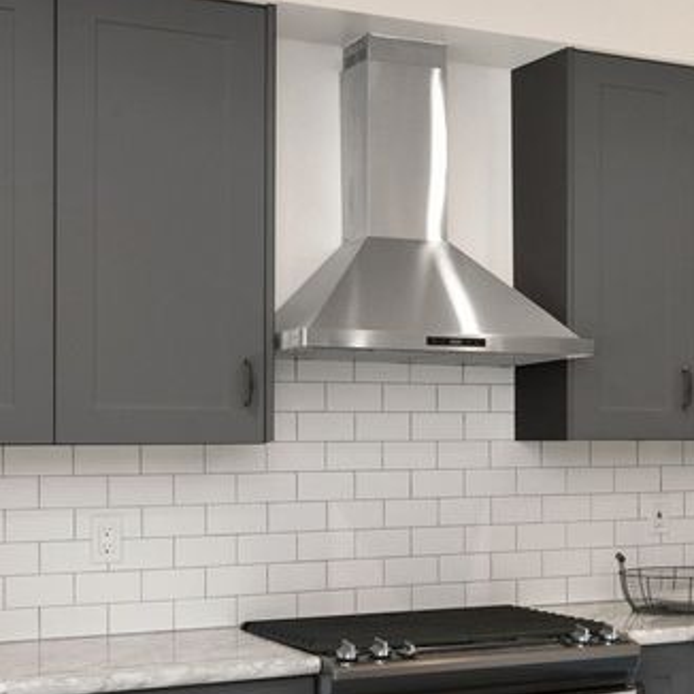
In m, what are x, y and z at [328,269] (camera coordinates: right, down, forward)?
(-0.04, -0.19, 3.65)

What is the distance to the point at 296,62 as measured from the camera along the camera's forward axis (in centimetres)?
383

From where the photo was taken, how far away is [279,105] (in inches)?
150

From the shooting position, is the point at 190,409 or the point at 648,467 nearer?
the point at 190,409

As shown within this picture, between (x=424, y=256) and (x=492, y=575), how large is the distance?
0.93 m

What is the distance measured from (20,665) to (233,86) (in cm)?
140

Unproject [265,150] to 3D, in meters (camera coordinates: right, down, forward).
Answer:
(-0.19, -0.46, 3.50)

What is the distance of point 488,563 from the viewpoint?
3969mm

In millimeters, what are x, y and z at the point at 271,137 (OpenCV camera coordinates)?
(-174, -488, 3507)

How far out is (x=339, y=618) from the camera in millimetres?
3682

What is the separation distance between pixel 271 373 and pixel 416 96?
2.71 feet

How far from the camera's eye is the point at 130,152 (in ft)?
11.1

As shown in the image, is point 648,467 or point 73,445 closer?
point 73,445

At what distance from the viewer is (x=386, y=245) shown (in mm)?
3693

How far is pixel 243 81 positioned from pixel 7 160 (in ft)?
1.91

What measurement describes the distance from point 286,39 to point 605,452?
144 centimetres

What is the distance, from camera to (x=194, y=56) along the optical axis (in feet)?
11.3

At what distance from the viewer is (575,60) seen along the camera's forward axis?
3838 mm

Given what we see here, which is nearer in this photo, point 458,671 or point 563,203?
point 458,671

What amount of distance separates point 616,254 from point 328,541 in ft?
3.54

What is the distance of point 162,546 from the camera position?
142 inches
